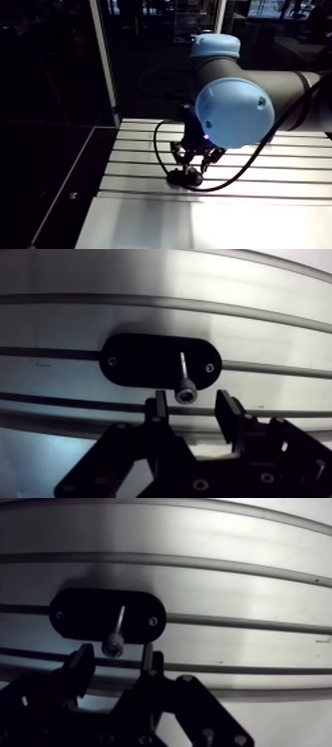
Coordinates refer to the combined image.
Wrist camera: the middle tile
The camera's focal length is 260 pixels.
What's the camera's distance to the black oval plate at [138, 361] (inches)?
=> From the lens, the black oval plate at [138, 361] is about 8.2 inches away.
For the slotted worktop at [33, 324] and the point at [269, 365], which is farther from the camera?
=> Comparing the slotted worktop at [33, 324] with the point at [269, 365], the object at greater depth is the point at [269, 365].
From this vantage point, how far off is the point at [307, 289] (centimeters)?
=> Measured from the camera, the point at [307, 289] is 20.2 centimeters away.
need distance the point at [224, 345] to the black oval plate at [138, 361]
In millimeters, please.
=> The real-world distance between the point at [224, 345] and the black oval plate at [138, 361] is approximately 76 millimeters.
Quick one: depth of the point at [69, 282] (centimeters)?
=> The estimated depth of the point at [69, 282] from the camera is 18.8 centimeters.
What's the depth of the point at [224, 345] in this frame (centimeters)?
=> Along the camera's viewing axis, the point at [224, 345] is 21.9 centimeters out.
